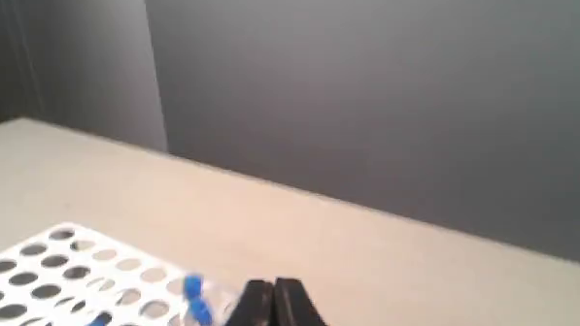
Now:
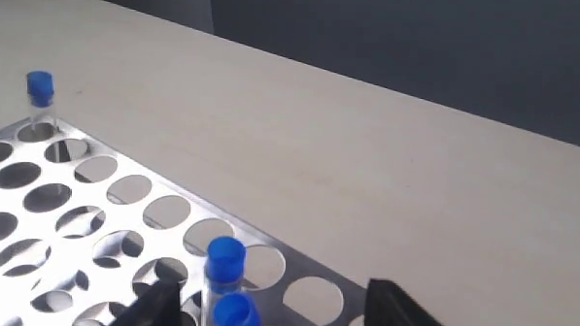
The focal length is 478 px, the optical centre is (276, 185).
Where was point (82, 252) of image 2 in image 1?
[105, 300]
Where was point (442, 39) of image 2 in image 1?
[348, 151]
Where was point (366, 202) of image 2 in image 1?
[286, 271]
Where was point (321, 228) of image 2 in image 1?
hidden
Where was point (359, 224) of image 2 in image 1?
hidden
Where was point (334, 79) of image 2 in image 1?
[264, 186]
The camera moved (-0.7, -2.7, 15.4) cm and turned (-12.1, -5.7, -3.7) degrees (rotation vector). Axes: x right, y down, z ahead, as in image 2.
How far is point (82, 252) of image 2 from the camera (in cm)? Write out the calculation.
Match in image 1: (105, 300)
Lens distortion: small
Corrected for the turn = (105, 300) rotated by (12.1, 5.7, 3.7) degrees = (157, 186)
Parallax in x = 157 - 82 = 75 px
Pixels from centre = 157 - 276 = -119 px
Depth = (focal length * move right - pixels from centre * move ahead) / parallax = (478 * (-0.7) - (-119) * 15.4) / 75 = (-334.6 - (-1832.6)) / 75 = 1498 / 75 = 20.0 cm
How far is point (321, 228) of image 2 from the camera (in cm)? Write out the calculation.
Match in image 1: hidden, so can't triangulate
Estimated depth ~ 32.6 cm
